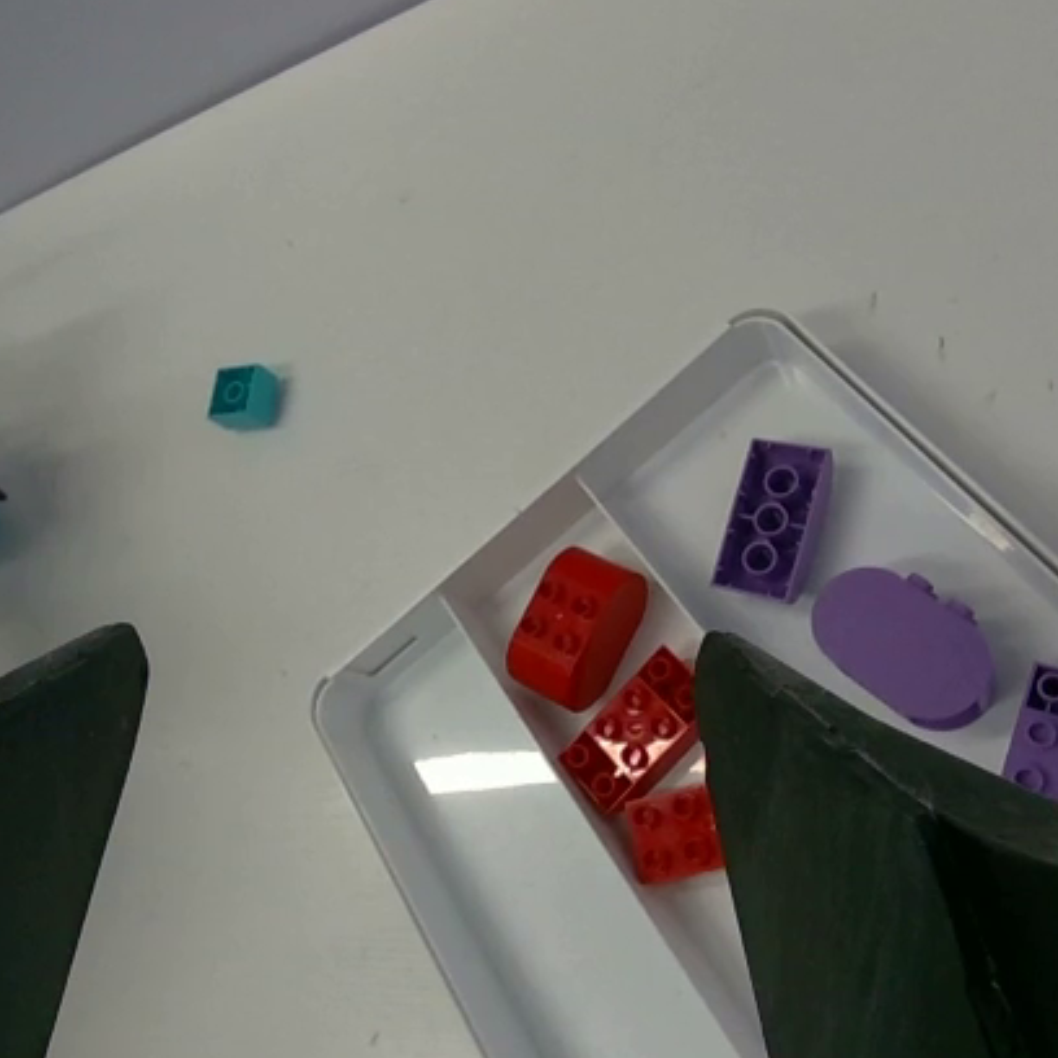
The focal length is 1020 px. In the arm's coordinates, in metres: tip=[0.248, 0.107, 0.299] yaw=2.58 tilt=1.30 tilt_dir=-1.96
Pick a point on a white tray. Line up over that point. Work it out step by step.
White tray: pixel (600, 986)
Going straight down, the gripper lands at: (847, 825)
Error right in the picture ≈ -0.099 m
Error up in the picture ≈ -0.057 m
Picture right, in the arm's axes = (cos(yaw), sin(yaw)) = (cos(2.58), sin(2.58)) = (-0.846, 0.533)
Picture up, in the arm's axes = (-sin(yaw), cos(yaw)) = (-0.533, -0.846)
Move = error right × picture right + error up × picture up = -0.099 × (-0.846, 0.533) + (-0.057) × (-0.533, -0.846) = (0.114, -0.005) m
New position = tip + move = (0.248, 0.107) + (0.114, -0.005) = (0.362, 0.102) m
Distance to move = √(0.114² + (-0.005)²) = 0.114 m
Lined up before the move (within 0.02 m)? 0.114 ≥ 0.02, so no
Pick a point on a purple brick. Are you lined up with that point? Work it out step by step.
Purple brick: pixel (779, 509)
Going straight down, the gripper lands at: (847, 825)
Error right in the picture ≈ -0.005 m
Error up in the picture ≈ 0.117 m
Picture right, in the arm's axes = (cos(yaw), sin(yaw)) = (cos(2.58), sin(2.58)) = (-0.846, 0.533)
Picture up, in the arm's axes = (-sin(yaw), cos(yaw)) = (-0.533, -0.846)
Move = error right × picture right + error up × picture up = -0.005 × (-0.846, 0.533) + 0.117 × (-0.533, -0.846) = (-0.058, -0.102) m
New position = tip + move = (0.248, 0.107) + (-0.058, -0.102) = (0.190, 0.005) m
Distance to move = √((-0.058)² + (-0.102)²) = 0.117 m
Lined up (within 0.02 m)? 0.117 ≥ 0.02, so no
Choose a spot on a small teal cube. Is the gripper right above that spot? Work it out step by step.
Small teal cube: pixel (250, 390)
Going straight down, the gripper lands at: (847, 825)
Error right in the picture ≈ -0.280 m
Error up in the picture ≈ 0.243 m
Picture right, in the arm's axes = (cos(yaw), sin(yaw)) = (cos(2.58), sin(2.58)) = (-0.846, 0.533)
Picture up, in the arm's axes = (-sin(yaw), cos(yaw)) = (-0.533, -0.846)
Move = error right × picture right + error up × picture up = -0.280 × (-0.846, 0.533) + 0.243 × (-0.533, -0.846) = (0.107, -0.355) m
New position = tip + move = (0.248, 0.107) + (0.107, -0.355) = (0.355, -0.248) m
Distance to move = √(0.107² + (-0.355)²) = 0.371 m
Lined up (within 0.02 m)? 0.371 ≥ 0.02, so no
